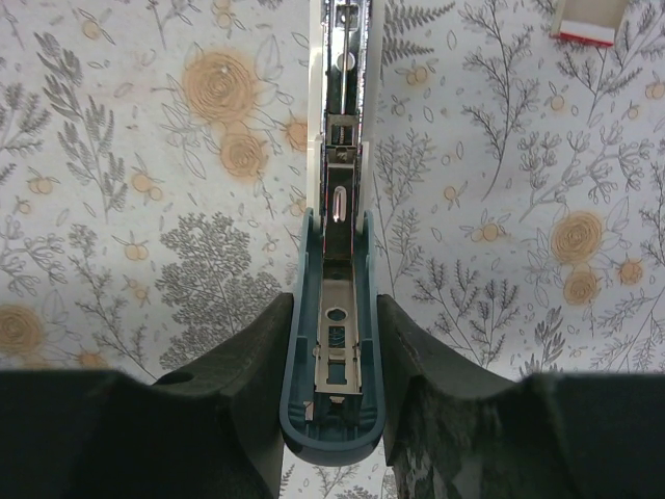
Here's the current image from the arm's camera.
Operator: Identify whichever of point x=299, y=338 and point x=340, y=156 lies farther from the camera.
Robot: point x=340, y=156
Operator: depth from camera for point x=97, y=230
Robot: 26.6 cm
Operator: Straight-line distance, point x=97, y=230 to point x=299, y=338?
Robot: 20.9 cm
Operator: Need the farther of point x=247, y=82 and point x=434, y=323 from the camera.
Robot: point x=434, y=323
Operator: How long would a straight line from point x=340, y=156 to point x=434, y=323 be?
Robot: 18.6 cm
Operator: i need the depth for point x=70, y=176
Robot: 25.4 cm
